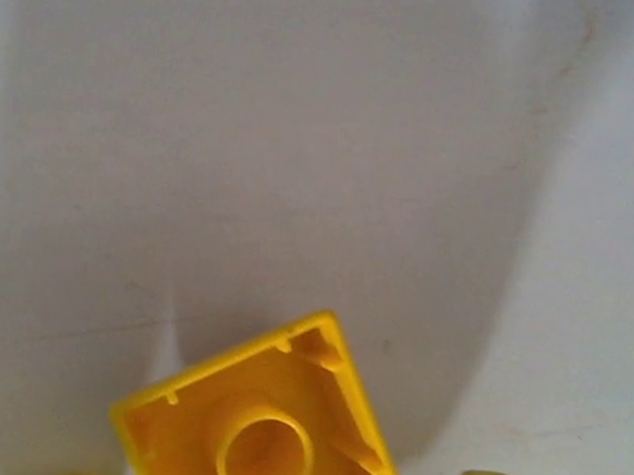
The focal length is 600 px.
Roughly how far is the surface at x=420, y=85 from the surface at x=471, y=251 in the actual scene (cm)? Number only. 3.1
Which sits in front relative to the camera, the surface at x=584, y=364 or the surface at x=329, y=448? surface at x=329, y=448
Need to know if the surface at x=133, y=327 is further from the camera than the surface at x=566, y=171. no
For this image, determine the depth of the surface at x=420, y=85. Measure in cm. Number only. 11.0
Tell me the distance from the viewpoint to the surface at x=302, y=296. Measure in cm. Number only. 10.1
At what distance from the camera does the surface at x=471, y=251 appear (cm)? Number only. 11.2
